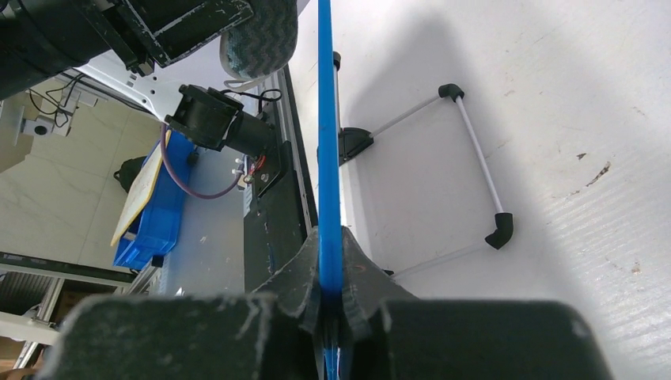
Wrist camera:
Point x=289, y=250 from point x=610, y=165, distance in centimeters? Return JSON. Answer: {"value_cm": 32.1}
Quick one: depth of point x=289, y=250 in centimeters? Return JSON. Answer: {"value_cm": 41.7}
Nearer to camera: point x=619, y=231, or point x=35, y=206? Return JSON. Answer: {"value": "point x=619, y=231"}
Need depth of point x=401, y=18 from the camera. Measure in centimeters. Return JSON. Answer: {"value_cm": 40.6}
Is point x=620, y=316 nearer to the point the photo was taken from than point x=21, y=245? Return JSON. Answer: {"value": true}
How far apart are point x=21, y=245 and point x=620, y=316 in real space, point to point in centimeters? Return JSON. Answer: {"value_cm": 298.7}
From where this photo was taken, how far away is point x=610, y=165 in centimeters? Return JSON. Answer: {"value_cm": 19.7}
